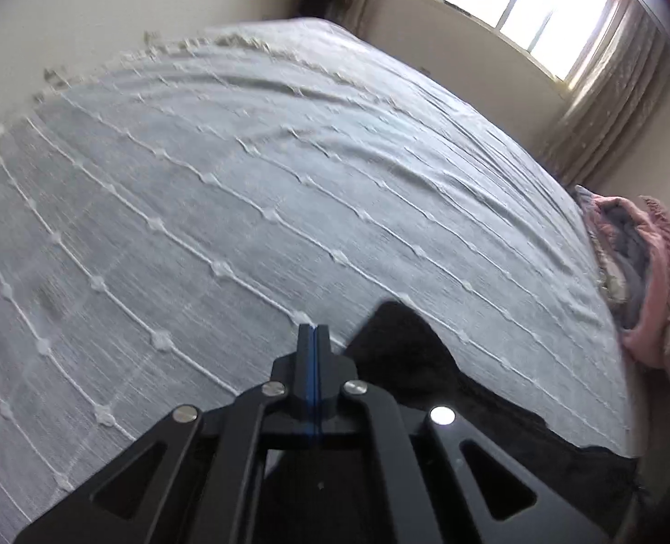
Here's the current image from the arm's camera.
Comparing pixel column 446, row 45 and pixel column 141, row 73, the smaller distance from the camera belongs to pixel column 141, row 73.
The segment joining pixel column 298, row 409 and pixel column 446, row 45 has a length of eighty-nine inches.
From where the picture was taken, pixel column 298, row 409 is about three inches away.
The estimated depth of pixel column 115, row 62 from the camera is twelve inches.
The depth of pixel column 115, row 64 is twelve inches.
